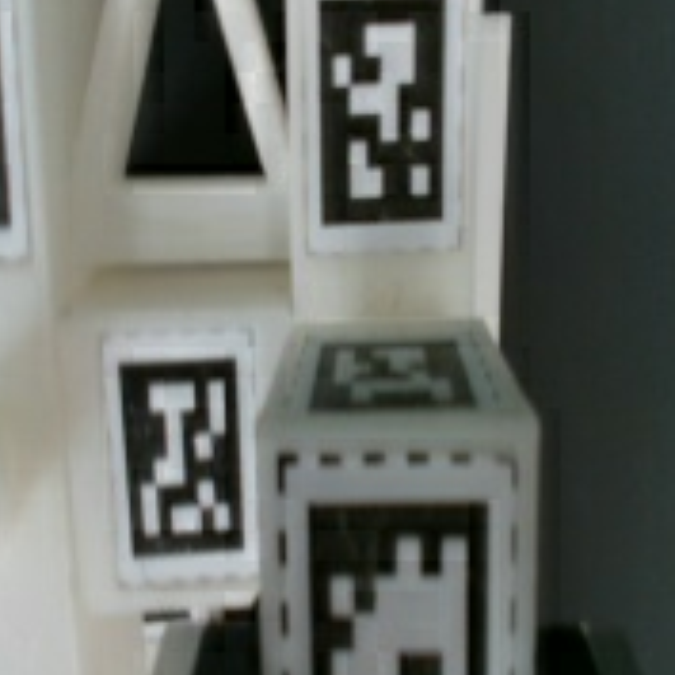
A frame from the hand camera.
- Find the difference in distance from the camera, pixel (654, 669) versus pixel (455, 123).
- Around 0.123 m
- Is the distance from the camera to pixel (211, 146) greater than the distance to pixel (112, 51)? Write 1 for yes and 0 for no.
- 1
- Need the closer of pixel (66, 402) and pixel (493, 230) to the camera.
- Pixel (66, 402)
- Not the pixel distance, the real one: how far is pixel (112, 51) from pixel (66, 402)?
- Around 0.034 m
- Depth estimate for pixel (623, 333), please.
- Around 0.201 m
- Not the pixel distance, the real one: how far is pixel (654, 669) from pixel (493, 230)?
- Around 0.118 m
